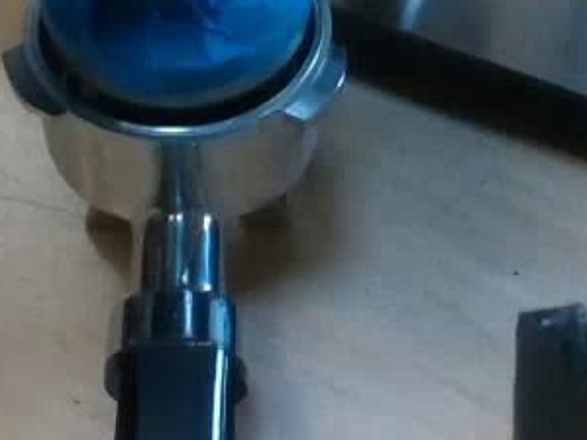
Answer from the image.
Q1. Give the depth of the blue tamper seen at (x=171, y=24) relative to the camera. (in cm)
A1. About 20.7 centimetres.

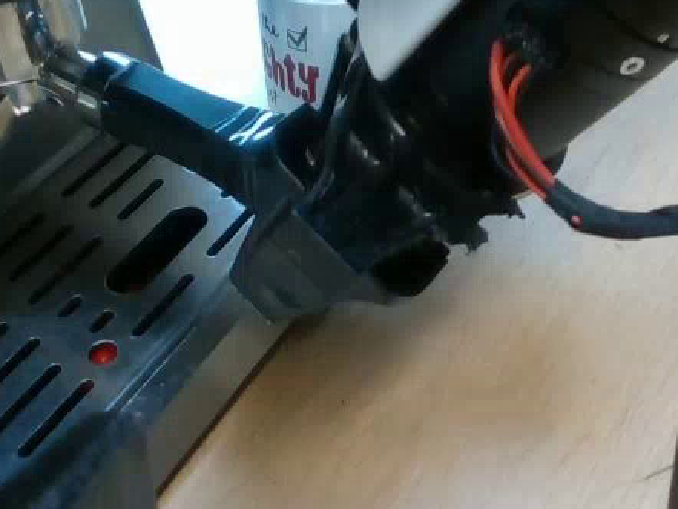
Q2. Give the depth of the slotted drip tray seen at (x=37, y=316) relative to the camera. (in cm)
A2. About 37.5 centimetres.

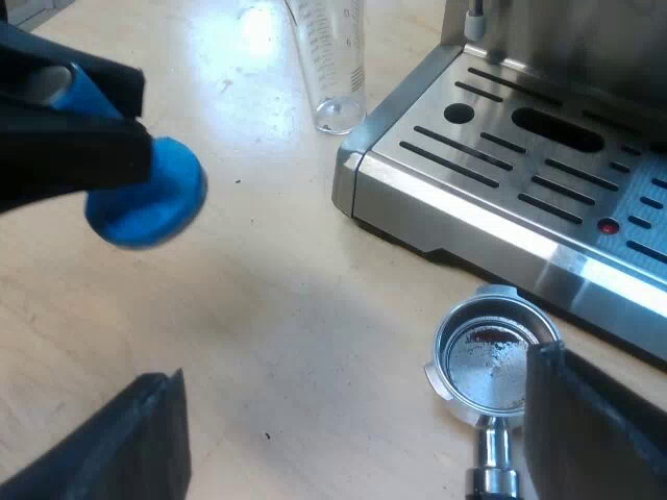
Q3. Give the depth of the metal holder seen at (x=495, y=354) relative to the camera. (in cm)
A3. About 31.3 centimetres.

